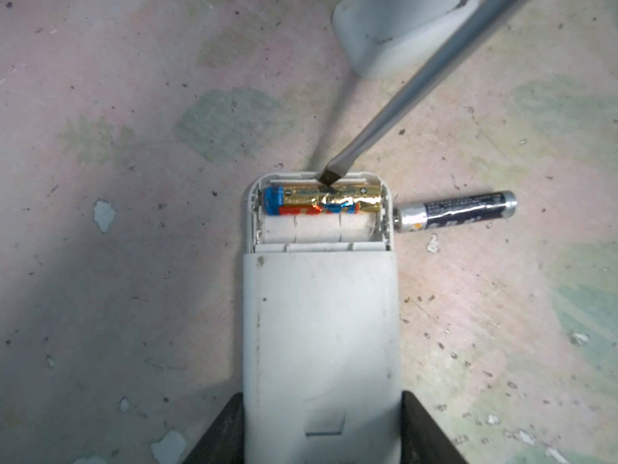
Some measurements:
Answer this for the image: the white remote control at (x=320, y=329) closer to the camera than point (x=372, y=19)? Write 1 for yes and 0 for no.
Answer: 1
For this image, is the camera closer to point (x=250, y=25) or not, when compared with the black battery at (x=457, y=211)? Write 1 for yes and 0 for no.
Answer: 0
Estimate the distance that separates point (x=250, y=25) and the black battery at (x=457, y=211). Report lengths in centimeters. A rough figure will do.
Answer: 11 centimeters or so.
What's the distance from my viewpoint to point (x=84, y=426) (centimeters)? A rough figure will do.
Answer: Close to 10 centimeters.
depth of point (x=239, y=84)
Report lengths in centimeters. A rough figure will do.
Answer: I'd estimate 12 centimeters.
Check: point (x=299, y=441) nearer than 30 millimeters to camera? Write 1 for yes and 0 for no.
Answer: 0
